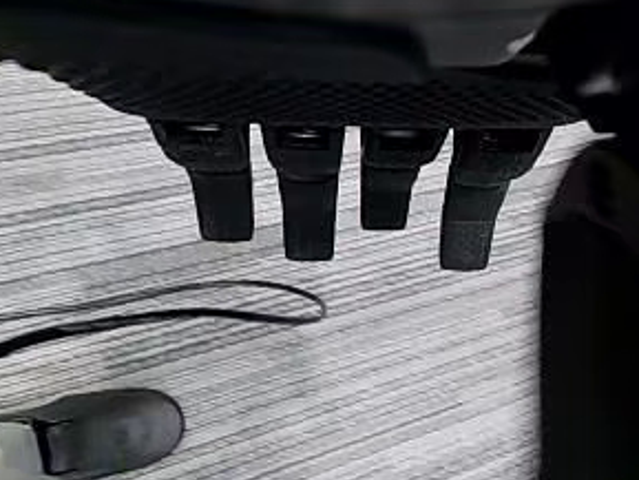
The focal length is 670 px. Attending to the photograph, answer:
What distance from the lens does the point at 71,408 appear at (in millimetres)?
567

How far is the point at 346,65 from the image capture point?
0.072 meters

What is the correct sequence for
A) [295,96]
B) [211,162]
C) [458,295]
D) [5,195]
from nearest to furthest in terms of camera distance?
[295,96] < [211,162] < [5,195] < [458,295]

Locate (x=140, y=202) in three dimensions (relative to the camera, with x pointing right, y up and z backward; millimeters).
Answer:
(-157, 33, -604)

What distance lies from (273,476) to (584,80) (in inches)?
23.55

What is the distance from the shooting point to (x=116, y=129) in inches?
23.89

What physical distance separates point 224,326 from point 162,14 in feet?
1.860

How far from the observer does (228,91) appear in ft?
0.269

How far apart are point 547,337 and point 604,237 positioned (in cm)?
1.7

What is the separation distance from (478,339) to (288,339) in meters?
0.203

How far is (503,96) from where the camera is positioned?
0.083 metres

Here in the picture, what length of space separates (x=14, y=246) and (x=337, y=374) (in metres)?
0.303

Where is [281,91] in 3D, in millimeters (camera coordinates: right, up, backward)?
(-4, 18, -83)

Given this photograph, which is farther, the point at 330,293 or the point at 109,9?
the point at 330,293

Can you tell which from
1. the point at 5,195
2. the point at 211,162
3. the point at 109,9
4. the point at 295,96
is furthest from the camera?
the point at 5,195

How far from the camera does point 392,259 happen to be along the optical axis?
66.8cm

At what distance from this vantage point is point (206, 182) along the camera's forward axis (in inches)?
5.93

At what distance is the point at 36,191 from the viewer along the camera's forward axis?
58.6cm

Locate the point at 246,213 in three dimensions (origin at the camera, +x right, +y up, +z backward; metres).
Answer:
(-0.018, 0.006, -0.165)

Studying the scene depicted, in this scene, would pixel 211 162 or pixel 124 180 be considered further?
pixel 124 180

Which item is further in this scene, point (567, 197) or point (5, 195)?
point (5, 195)

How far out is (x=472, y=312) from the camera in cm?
68.8

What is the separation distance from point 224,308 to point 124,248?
101 mm
